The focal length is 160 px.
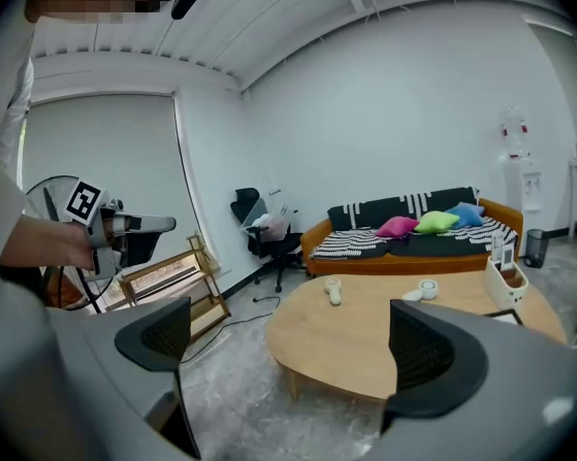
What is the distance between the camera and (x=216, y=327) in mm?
1127

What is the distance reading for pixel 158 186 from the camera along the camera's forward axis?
1245 millimetres

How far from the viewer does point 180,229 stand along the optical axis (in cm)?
139.7

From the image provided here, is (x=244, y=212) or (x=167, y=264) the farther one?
(x=244, y=212)

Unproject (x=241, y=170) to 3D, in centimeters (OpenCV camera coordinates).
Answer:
(-60.0, -75.9, 185.1)

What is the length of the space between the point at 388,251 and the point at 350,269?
32.0cm

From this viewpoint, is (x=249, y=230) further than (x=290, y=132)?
No

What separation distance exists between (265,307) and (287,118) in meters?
2.181

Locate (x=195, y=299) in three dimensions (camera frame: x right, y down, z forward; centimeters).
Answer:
(-88.0, 66.8, 129.2)

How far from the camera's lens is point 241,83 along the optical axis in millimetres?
1732

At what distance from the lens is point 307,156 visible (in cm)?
176.9

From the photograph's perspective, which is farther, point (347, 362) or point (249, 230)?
point (249, 230)

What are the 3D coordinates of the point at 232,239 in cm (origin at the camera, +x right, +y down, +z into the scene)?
(-63.0, 10.7, 170.7)

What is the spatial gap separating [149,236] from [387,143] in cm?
182.1

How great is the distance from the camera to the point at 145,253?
0.222 metres

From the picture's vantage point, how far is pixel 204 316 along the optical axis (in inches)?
42.64

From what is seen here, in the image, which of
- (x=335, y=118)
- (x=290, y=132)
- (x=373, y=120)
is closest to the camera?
(x=373, y=120)

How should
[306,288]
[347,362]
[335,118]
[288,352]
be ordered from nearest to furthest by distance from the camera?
[347,362]
[288,352]
[306,288]
[335,118]

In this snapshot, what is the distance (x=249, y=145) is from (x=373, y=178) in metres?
1.641

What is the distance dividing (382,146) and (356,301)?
58.86 inches

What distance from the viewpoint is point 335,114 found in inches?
56.41

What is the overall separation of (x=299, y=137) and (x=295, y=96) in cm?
55.6

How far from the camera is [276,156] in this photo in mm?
1987
